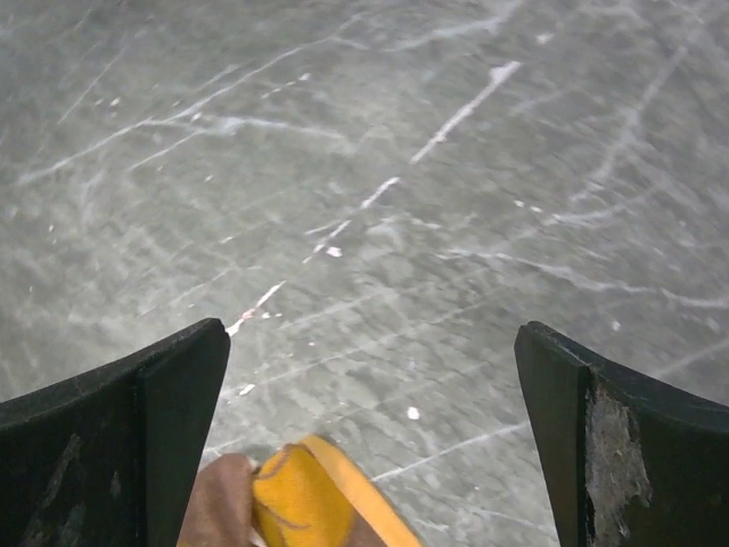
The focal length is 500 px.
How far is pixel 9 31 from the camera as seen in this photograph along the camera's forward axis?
15.79 inches

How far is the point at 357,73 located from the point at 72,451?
314 millimetres

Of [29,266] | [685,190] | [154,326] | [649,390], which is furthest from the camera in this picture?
[29,266]

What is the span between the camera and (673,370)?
0.275 meters

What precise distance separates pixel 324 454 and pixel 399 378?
0.063 m

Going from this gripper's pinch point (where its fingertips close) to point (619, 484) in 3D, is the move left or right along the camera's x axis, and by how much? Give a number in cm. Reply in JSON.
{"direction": "right", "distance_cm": 4.1}

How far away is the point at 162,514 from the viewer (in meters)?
0.110

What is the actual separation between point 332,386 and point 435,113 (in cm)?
19.0

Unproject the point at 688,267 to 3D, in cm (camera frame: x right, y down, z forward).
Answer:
(19.3, -0.4, 28.3)

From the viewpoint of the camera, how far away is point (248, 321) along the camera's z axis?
324mm

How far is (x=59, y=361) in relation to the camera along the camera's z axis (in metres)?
0.342

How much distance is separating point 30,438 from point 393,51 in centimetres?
32.9

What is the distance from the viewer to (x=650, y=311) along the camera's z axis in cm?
28.3

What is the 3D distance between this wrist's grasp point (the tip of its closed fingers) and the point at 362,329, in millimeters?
162

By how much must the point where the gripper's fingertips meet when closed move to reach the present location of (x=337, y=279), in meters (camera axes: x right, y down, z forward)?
(-0.019, -0.014, 0.170)

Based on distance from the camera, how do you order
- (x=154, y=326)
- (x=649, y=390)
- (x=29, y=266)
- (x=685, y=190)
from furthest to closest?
(x=29, y=266) → (x=154, y=326) → (x=685, y=190) → (x=649, y=390)

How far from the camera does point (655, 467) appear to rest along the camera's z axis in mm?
69

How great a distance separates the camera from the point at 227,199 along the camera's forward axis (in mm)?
342

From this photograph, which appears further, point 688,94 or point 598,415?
point 688,94

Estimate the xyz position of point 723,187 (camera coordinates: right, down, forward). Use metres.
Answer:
(0.219, -0.052, 0.287)

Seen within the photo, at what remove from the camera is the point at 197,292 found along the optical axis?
33.4cm

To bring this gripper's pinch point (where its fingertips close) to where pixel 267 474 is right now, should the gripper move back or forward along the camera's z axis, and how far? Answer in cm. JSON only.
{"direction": "forward", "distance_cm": 12.6}

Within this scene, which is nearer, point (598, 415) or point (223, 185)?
point (598, 415)

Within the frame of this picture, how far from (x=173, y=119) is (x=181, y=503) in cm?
30.7

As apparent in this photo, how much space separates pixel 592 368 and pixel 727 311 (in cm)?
24.4

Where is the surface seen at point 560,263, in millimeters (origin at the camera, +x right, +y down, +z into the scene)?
(121, -6, 296)

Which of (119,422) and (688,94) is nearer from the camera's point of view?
(119,422)
